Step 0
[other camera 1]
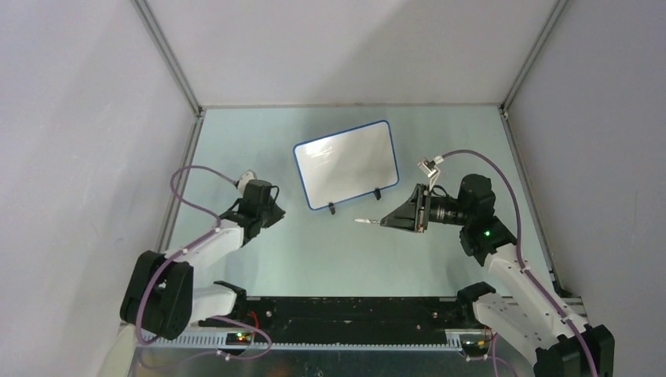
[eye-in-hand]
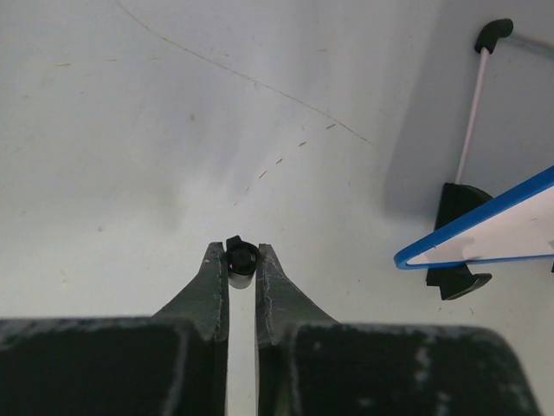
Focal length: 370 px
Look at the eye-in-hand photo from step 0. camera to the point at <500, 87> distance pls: 0.255 m
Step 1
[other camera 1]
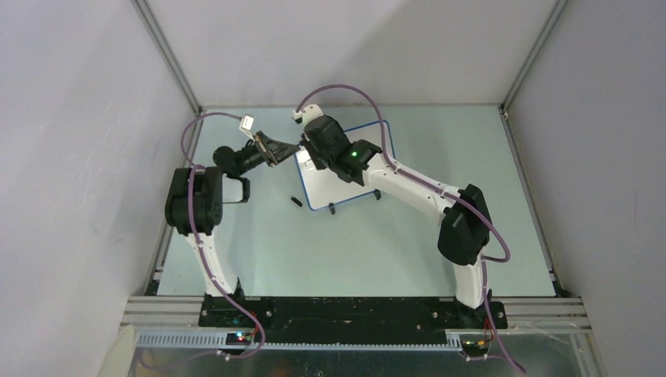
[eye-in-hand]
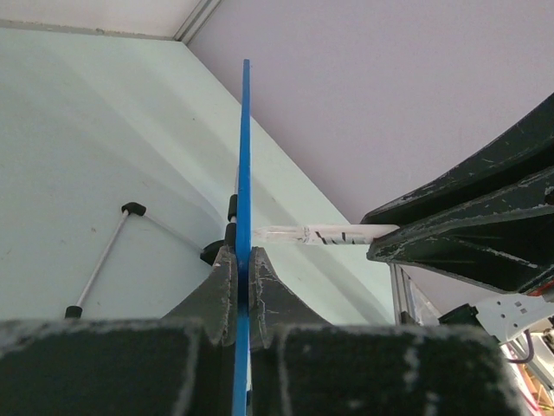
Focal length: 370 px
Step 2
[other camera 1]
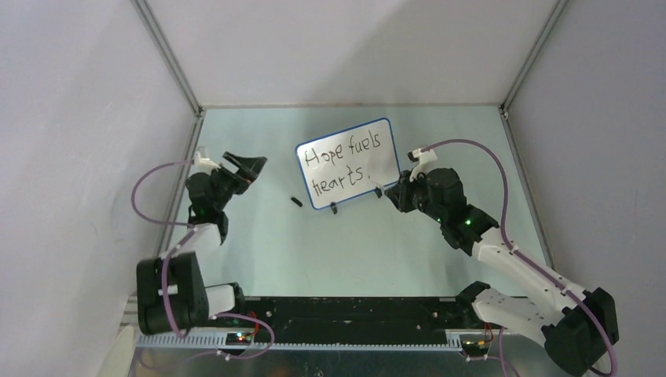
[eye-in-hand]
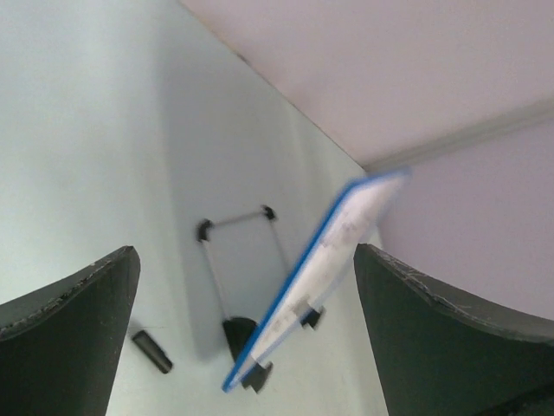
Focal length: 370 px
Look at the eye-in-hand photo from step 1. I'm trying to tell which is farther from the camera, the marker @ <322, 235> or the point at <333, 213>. The point at <333, 213>
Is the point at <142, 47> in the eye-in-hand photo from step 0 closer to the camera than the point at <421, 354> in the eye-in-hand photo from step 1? No
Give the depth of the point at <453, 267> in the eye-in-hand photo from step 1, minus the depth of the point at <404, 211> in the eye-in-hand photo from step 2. -0.780 m
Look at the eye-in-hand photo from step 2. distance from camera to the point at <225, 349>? 0.359 m
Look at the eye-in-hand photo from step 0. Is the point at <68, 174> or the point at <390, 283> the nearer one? The point at <68, 174>
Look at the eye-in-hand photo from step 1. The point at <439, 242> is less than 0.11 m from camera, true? No
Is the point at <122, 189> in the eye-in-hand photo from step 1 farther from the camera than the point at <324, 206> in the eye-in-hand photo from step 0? Yes
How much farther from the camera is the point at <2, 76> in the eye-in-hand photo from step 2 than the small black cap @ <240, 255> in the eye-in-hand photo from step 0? 0.111 m
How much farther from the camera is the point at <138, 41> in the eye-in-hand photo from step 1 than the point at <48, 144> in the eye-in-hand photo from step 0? 0.522 m
